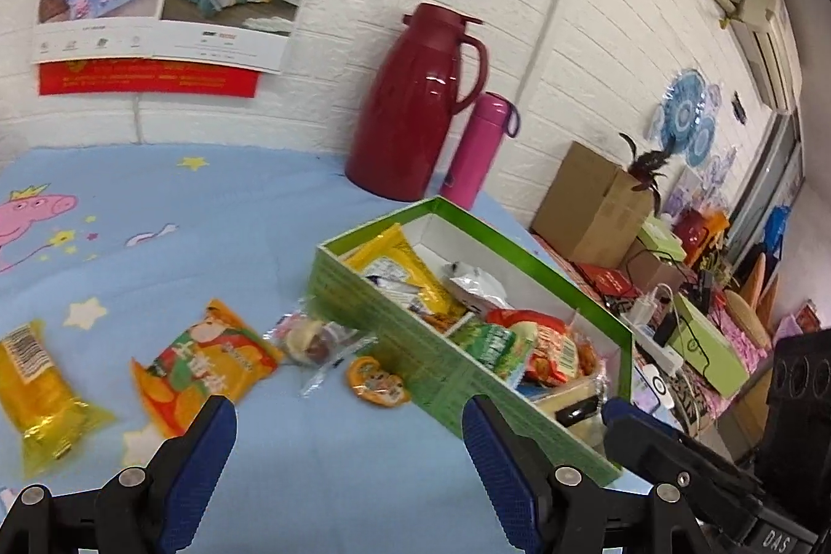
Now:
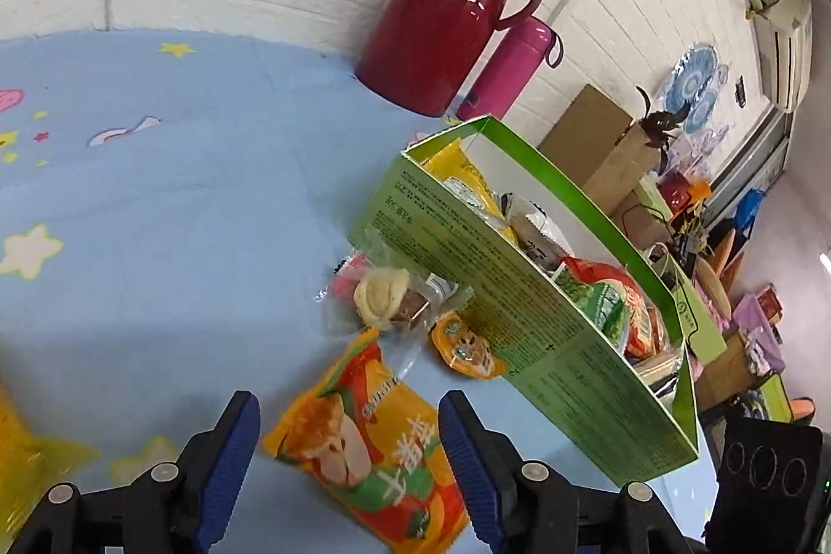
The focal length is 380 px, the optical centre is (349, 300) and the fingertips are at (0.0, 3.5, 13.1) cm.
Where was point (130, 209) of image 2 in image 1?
[152, 290]
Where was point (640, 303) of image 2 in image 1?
[563, 339]
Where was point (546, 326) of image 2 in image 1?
[435, 362]
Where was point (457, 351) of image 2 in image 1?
[367, 384]
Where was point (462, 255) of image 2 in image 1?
[367, 314]
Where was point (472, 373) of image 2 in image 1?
[379, 401]
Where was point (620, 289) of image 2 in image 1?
[532, 328]
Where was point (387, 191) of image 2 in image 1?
[315, 273]
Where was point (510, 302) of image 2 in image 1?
[406, 346]
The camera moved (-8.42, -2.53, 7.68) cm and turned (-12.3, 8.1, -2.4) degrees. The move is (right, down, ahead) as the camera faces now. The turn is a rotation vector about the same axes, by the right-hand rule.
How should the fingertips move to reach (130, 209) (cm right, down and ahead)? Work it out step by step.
Match in image 1: (152, 290)
Lens distortion: noticeable, but triangulation still works here
With the camera's turn undone = (152, 290) rotated by (12.3, -8.1, 2.4) degrees = (72, 191)
Parallax in x = 72 − 130 = -58 px
Pixels from centre = 72 − 349 = -277 px
Depth = (focal length × move right − pixels from centre × move ahead) / parallax = (380 × (-8.42) − (-277) × 7.68) / (-58) = (-3199.6 − (-2127.36)) / (-58) = -1072.24 / (-58) = 18.5 cm
Right of the camera ≈ -12.4 cm
Down from the camera ≈ -5.1 cm
From the fingertips = (right, down, depth) − fingertips = (-12.4, -5.1, 18.5) − (0.0, 3.5, 13.1) = (-12.4, -8.6, 5.4) cm
Would the fingertips close on that exact spot? no
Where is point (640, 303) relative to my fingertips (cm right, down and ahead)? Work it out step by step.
Match in image 1: (563, 339)
Lens distortion: too large to triangulate
Depth ≈ 22.3 cm
Right of the camera ≈ 21.8 cm
Down from the camera ≈ 0.2 cm
From the fingertips = (right, down, depth) − fingertips = (21.8, 0.2, 22.3) − (0.0, 3.5, 13.1) = (21.8, -3.3, 9.2) cm
Would the fingertips close on that exact spot? no
